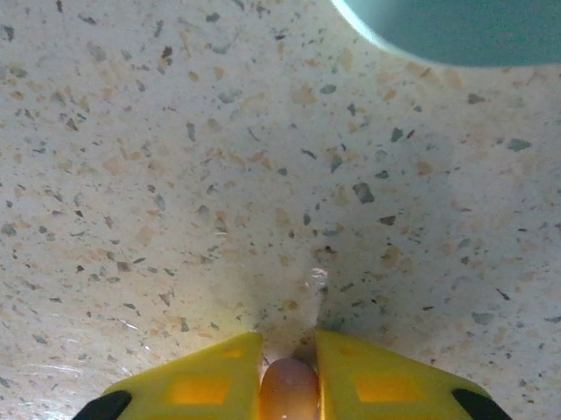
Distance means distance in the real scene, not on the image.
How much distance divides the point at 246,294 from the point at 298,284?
0.013 meters

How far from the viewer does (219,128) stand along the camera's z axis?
7.3 cm

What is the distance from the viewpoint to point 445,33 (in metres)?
0.060

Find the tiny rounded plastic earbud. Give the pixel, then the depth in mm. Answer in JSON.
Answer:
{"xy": [289, 395], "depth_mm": 87}

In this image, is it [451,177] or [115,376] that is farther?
[115,376]

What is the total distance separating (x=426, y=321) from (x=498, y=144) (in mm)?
42

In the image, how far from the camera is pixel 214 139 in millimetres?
74

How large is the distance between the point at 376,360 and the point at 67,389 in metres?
0.096

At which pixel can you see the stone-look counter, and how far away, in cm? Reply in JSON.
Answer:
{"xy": [166, 167], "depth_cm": 7.8}

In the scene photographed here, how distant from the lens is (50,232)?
89 millimetres

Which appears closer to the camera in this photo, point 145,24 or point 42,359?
point 145,24

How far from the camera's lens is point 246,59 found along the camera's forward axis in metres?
0.067

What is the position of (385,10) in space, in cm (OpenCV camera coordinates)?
(1.7, -3.2, 6.0)

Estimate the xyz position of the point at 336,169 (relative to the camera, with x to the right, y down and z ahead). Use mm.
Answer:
(11, -8, 73)

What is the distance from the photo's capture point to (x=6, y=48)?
72 millimetres

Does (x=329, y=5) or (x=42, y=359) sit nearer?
(x=329, y=5)

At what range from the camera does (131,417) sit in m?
0.056

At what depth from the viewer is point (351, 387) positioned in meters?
0.064
